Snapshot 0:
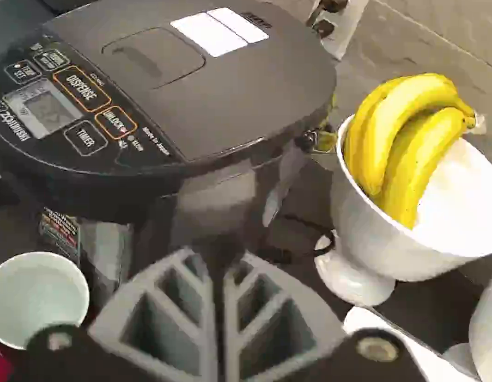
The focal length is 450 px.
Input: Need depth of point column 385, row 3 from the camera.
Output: 58.8 centimeters
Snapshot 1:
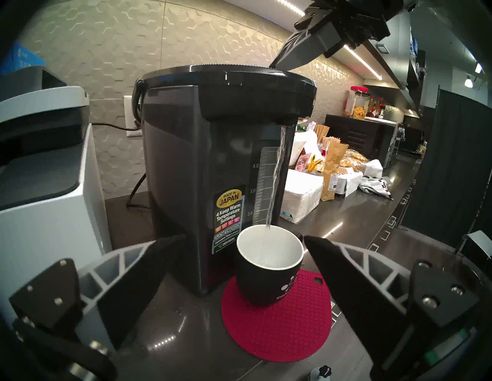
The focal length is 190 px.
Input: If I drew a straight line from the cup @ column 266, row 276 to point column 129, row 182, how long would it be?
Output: 54.6 centimeters
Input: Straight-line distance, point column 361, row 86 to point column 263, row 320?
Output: 183.4 centimeters
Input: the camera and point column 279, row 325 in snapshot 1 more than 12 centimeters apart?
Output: yes
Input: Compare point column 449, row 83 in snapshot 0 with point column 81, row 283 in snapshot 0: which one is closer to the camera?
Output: point column 81, row 283 in snapshot 0
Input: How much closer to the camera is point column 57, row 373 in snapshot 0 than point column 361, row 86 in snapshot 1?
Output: 134.1 centimeters
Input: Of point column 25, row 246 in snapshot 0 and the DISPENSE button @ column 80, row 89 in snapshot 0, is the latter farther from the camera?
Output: no
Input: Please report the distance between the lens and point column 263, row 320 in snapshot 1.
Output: 26.1 centimeters
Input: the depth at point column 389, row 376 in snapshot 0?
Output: 7.1 centimeters
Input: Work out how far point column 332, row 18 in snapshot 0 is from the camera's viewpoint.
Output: 64.2 centimeters
